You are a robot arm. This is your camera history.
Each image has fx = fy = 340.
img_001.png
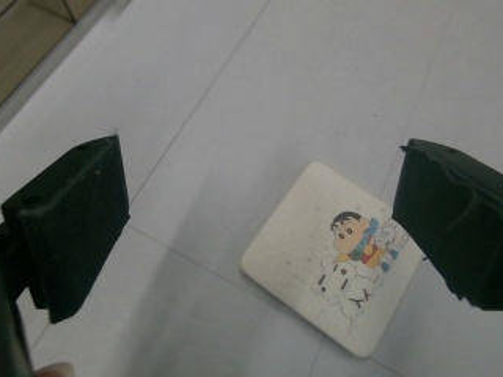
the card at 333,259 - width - 2.3 in
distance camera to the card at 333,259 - 5.4 in
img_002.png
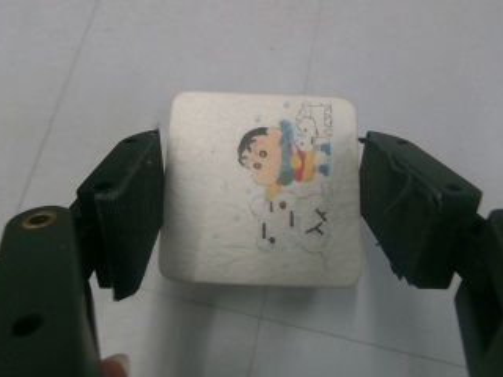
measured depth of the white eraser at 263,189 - 3.8 in
